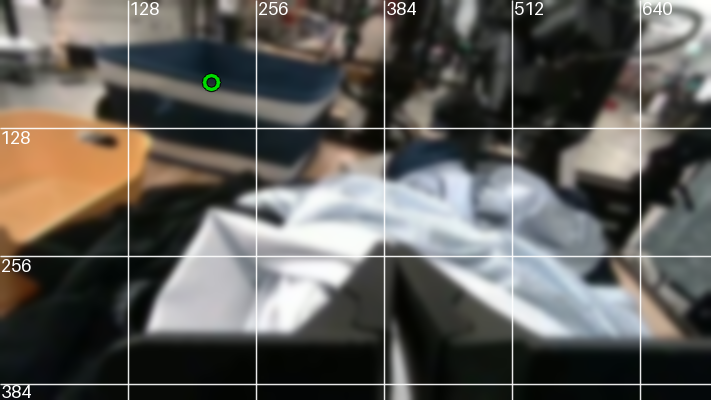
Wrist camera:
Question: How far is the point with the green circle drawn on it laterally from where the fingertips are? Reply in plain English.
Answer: To be in line with the point with the green circle drawn on it, the fingertips should slide 184 mm left.

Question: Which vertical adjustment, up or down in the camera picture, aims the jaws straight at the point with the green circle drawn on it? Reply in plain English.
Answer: In image space, the end effector points at the point with the green circle drawn on it after moving up.

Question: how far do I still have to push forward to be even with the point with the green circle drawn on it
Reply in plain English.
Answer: Counting only the direction the gripper points, the point with the green circle drawn on it is ahead of the jaw tips by 347 mm.

